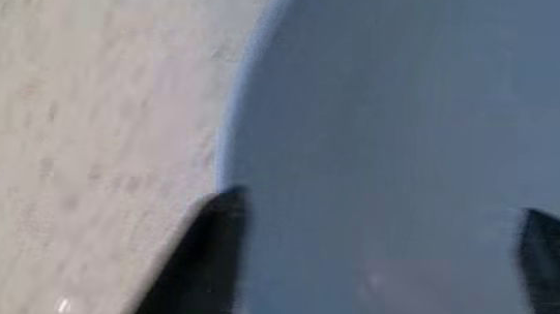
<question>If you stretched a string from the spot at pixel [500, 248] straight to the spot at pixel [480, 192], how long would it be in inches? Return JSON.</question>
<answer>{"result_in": 0.8}</answer>
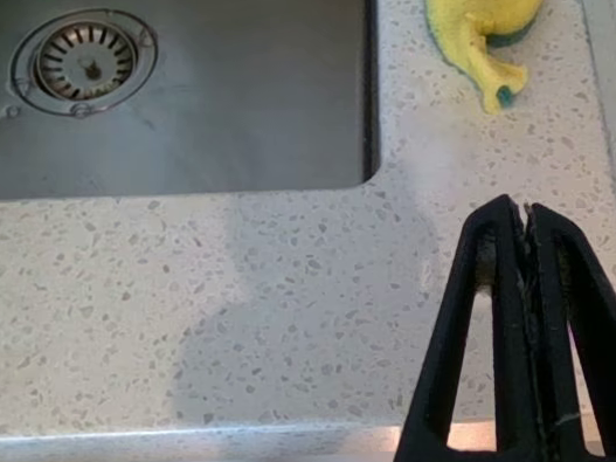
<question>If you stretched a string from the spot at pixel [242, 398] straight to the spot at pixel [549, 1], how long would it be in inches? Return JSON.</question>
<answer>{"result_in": 9.6}</answer>
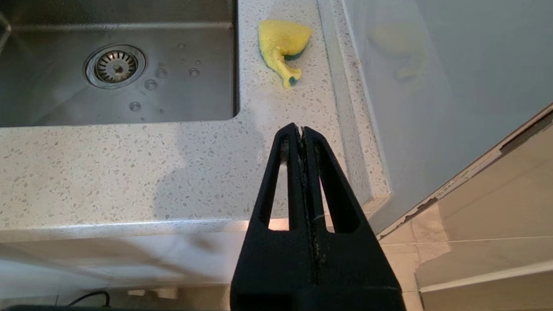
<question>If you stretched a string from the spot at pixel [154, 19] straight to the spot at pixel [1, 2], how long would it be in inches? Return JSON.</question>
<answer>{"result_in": 11.0}</answer>
